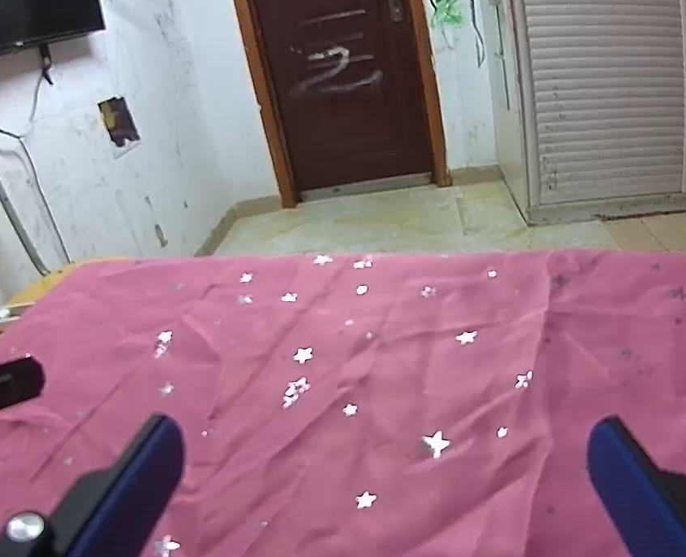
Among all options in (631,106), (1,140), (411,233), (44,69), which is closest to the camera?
(1,140)

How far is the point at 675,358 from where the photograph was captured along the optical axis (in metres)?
0.213

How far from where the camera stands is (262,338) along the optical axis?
0.311 metres

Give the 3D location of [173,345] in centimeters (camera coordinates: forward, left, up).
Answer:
(32.6, 11.5, -4.5)

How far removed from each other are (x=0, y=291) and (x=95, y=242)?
48.9 cm

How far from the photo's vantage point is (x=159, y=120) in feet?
6.584

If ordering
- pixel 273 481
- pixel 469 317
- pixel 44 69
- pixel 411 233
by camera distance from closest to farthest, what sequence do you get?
1. pixel 273 481
2. pixel 469 317
3. pixel 44 69
4. pixel 411 233

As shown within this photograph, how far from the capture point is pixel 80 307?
41.0cm

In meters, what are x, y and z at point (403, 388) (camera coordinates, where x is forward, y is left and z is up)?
(0.247, -0.030, -0.055)

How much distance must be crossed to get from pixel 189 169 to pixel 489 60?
1.486 m

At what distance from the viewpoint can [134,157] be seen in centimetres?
180.7

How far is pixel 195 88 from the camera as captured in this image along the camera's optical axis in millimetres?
2379

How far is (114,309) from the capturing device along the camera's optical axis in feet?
1.280

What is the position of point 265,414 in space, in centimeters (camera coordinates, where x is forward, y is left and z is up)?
(25.1, 4.1, -7.0)

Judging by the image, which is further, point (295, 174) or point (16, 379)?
point (295, 174)

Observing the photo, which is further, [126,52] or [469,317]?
[126,52]

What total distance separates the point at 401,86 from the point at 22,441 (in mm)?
2402

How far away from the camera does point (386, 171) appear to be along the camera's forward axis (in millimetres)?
2598

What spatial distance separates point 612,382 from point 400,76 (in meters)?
2.374

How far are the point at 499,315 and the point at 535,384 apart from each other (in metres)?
0.061

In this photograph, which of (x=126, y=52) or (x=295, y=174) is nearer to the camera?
(x=126, y=52)

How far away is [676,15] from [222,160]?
2.296 metres

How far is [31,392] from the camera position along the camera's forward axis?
18.2 centimetres
